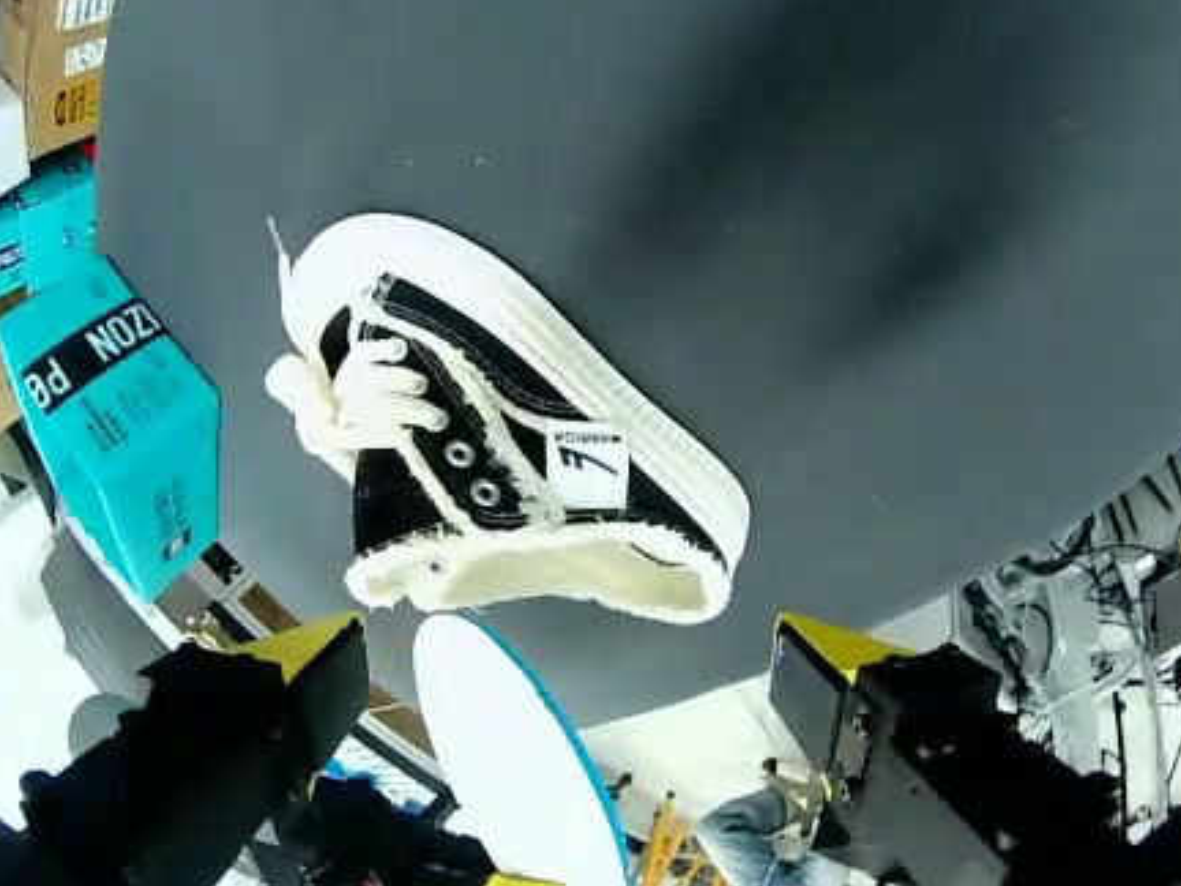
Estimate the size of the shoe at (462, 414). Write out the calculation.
Real size: about 17.2 cm
Edges: (284, 405), (682, 426)
Size in pixels = sqrt((682 - 284)^2 + (426 - 405)^2) = 399 px
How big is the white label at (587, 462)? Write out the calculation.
Real size: about 3.3 cm
Edges: (587, 422), (587, 507)
Size in pixels = 507 - 422 = 85 px
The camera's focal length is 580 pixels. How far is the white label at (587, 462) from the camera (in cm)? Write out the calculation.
Distance = focal length * real size / size in pixels = 580 * 3.3 / 85 = 22.5 cm
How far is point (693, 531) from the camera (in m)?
0.229
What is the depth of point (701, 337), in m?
0.231
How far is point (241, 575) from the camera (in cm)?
126.0
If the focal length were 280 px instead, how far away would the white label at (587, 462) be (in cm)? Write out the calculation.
Distance = focal length * real size / size in pixels = 280 * 3.3 / 85 = 10.9 cm
